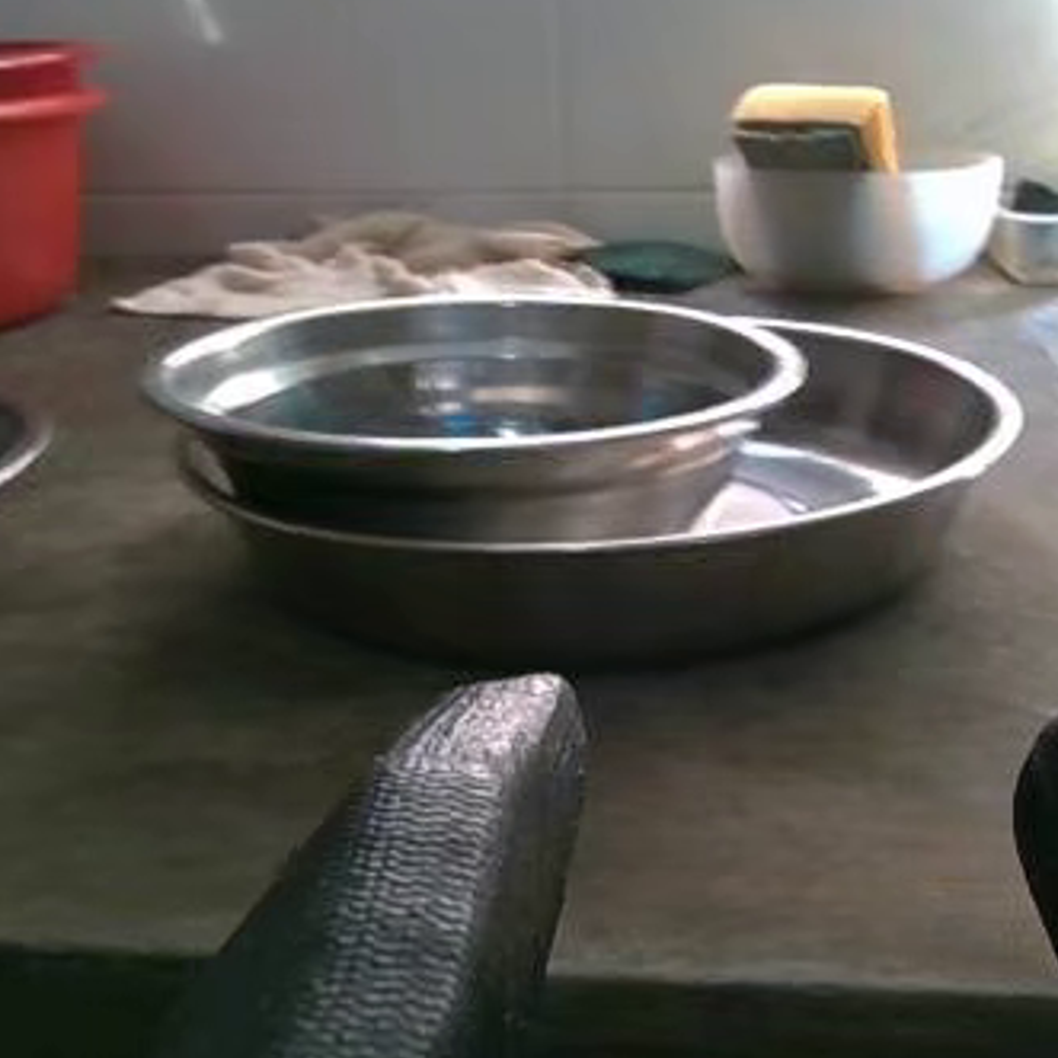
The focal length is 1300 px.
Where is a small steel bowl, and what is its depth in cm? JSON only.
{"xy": [612, 372], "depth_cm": 33.3}
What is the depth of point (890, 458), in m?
0.340
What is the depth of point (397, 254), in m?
0.677
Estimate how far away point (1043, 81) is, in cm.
65.6
